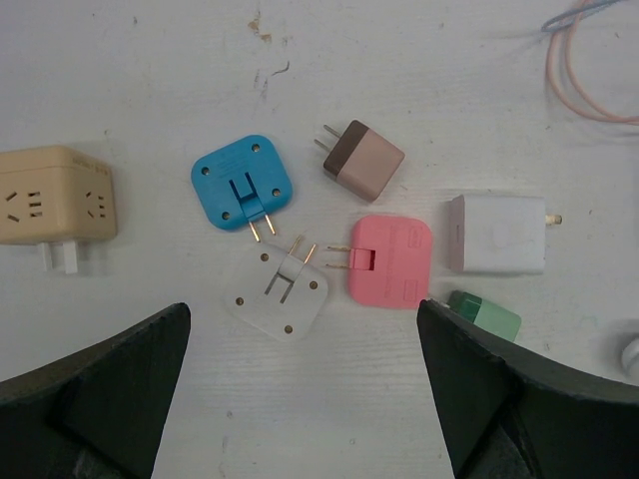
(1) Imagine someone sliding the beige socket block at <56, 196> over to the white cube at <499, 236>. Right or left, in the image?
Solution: right
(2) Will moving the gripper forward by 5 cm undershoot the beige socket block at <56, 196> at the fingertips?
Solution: Yes.
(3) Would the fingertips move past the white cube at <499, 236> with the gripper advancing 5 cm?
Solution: No.
